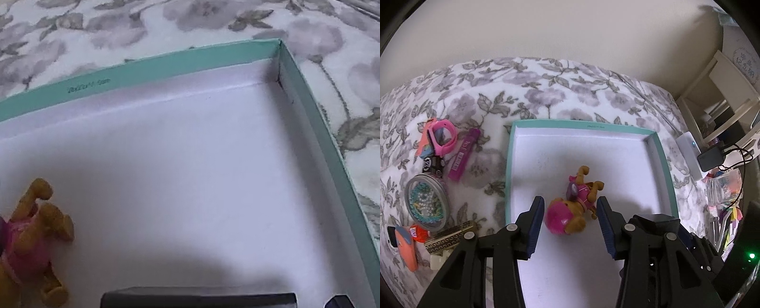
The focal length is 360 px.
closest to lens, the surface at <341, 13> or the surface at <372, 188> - the surface at <372, 188>
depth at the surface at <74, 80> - 8.0 in
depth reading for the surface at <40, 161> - 8.0 in
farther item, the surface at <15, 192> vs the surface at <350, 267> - the surface at <15, 192>
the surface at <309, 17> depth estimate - 10.2 in
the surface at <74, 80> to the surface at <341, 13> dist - 8.3 in
